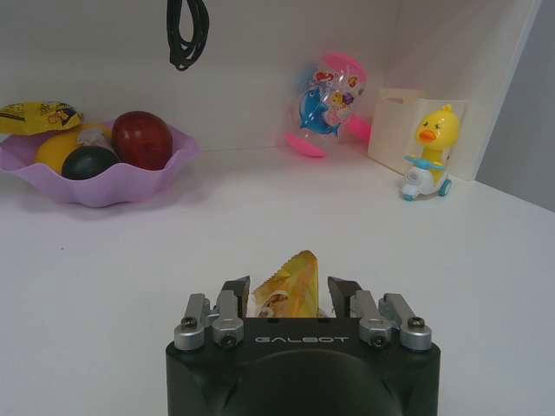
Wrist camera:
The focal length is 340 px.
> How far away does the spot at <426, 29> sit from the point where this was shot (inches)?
The depth is 23.3in.
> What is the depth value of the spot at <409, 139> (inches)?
20.9in.
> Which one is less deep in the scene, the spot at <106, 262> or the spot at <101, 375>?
The closer one is the spot at <101, 375>.
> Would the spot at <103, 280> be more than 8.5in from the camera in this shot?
Yes
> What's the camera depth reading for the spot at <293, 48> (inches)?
Around 22.8in.
